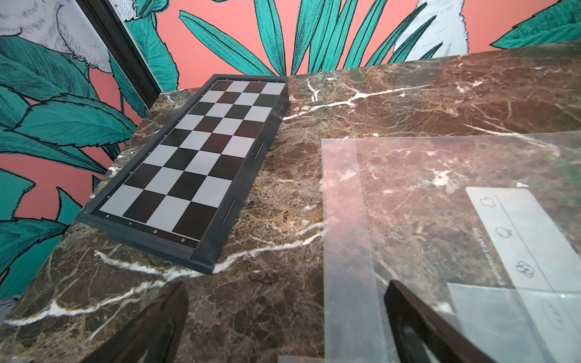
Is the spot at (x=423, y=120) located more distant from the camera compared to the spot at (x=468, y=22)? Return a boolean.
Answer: False
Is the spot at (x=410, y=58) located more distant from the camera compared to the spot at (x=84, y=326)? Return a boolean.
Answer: True
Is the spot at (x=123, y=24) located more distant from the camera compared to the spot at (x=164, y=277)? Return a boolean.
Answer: True
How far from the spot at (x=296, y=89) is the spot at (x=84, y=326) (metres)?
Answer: 0.352
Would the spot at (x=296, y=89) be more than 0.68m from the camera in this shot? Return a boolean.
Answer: False
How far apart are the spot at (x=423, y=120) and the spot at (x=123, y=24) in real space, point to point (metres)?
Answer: 0.490
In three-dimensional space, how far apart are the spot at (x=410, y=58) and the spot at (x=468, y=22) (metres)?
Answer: 0.097
